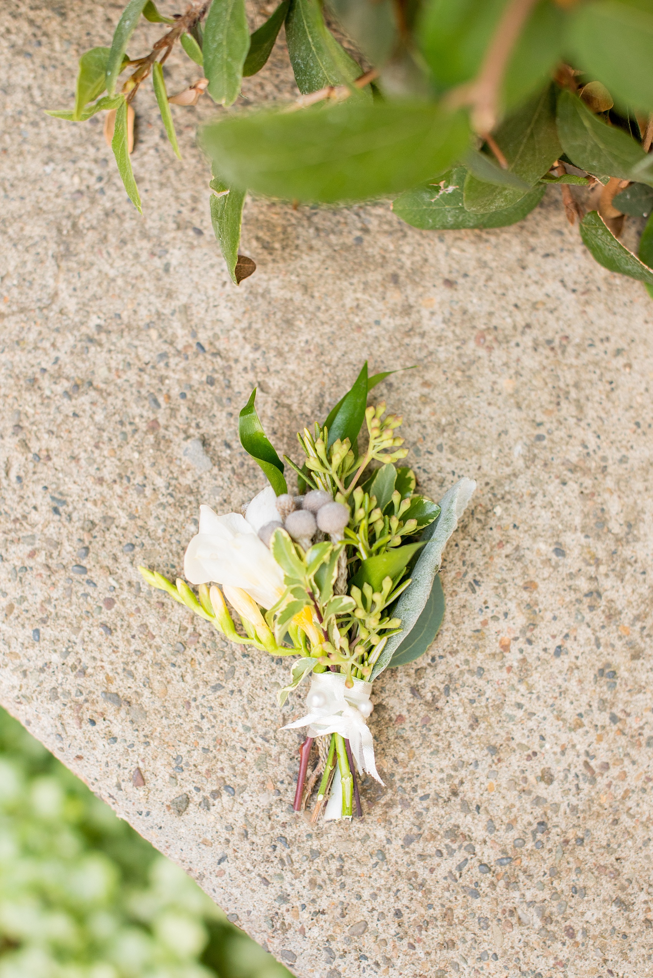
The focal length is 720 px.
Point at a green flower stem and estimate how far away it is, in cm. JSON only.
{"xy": [325, 778], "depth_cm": 22.9}
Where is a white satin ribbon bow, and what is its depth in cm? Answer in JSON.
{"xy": [341, 716], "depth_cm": 22.1}
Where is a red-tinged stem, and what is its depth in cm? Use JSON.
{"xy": [354, 778], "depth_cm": 23.2}
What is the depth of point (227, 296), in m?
0.251
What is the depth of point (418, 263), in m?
0.257
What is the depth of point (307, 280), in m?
0.253
